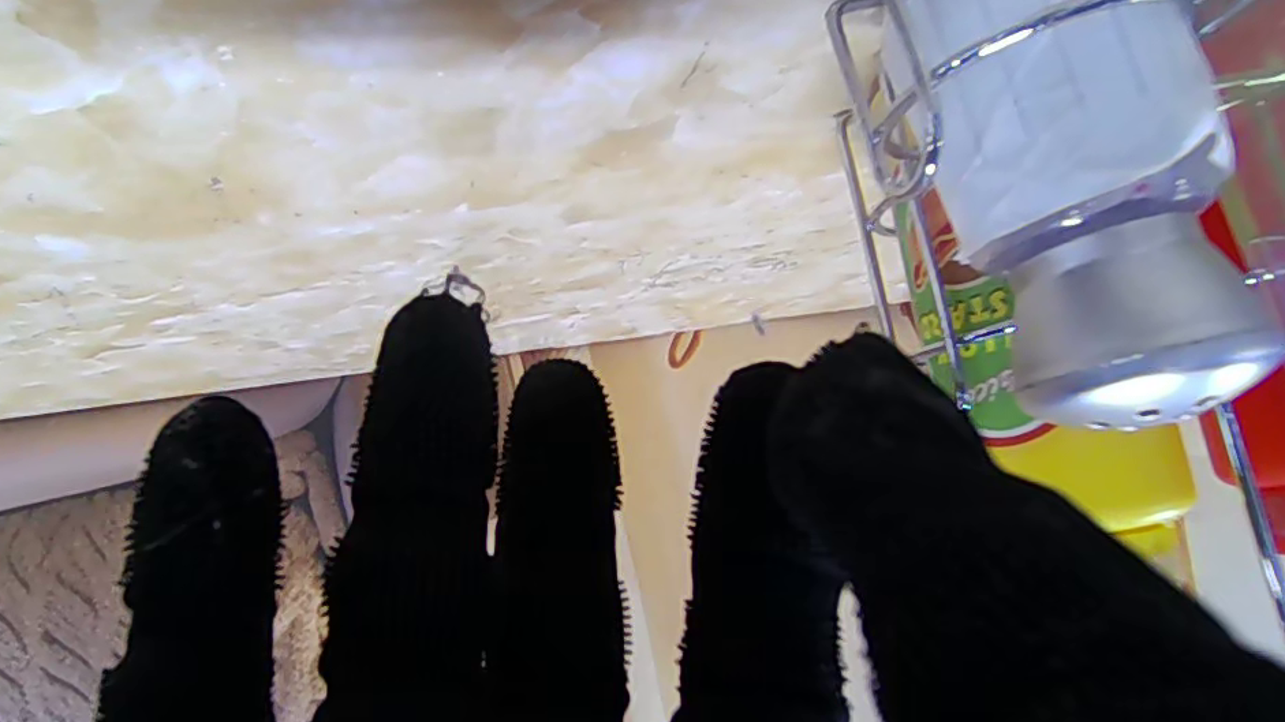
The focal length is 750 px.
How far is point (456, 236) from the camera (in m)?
0.25
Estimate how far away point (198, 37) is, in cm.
13.5
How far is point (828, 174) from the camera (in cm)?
25.1
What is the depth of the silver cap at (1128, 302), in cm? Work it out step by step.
Actual span: about 3.3 cm
Edges: (1104, 228), (1168, 421)
Span in the image = sqrt((1168 - 1104)^2 + (421 - 228)^2) = 203 px
Depth = focal length * actual span / span in the image = 750 * 3.3 / 203 = 12.2 cm
